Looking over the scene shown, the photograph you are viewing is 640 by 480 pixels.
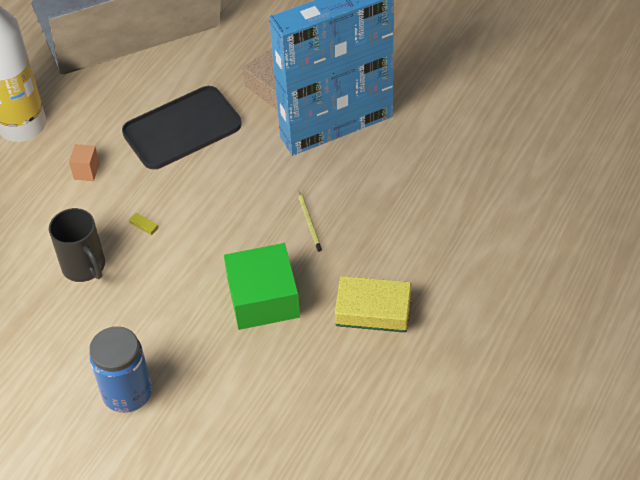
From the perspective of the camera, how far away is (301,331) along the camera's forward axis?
2.092 metres

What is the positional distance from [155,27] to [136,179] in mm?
319

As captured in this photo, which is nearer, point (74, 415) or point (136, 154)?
point (74, 415)

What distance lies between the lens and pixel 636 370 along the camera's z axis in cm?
202.5

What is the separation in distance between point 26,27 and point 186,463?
3.328ft

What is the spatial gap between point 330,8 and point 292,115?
8.19 inches

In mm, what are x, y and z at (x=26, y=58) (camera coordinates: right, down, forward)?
(-501, -310, 2257)

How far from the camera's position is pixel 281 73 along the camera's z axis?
2.179 metres

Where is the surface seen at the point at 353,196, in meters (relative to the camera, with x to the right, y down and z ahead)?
(0.057, -0.074, 2.257)

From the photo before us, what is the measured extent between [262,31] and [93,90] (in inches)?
13.38

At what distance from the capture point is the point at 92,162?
7.482 ft

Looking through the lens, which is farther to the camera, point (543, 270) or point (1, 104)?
point (1, 104)

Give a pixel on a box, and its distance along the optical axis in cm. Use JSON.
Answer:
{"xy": [262, 286], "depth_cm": 206.5}

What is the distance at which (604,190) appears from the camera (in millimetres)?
2245

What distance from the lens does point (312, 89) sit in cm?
221.5

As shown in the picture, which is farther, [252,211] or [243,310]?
[252,211]

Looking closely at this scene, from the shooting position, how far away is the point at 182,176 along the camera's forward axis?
2.299 meters

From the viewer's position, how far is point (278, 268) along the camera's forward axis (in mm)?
2086

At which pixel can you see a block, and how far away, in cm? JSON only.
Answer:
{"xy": [143, 224], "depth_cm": 222.4}
